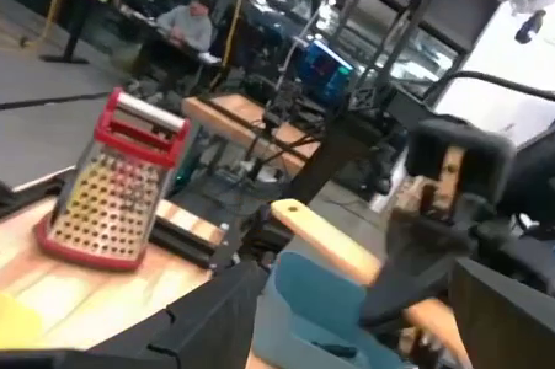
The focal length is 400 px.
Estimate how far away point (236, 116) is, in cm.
214.8
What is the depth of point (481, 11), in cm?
445.9
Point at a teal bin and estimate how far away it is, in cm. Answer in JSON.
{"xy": [310, 299], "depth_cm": 76.5}
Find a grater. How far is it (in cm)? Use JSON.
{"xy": [94, 230], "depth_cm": 58.2}
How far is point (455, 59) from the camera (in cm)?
466.0
